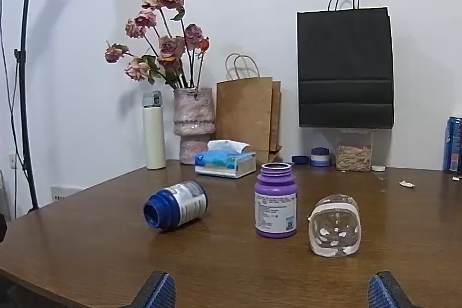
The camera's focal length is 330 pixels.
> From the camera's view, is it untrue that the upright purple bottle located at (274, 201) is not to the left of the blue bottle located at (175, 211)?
no
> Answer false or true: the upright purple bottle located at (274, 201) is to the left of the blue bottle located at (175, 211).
false
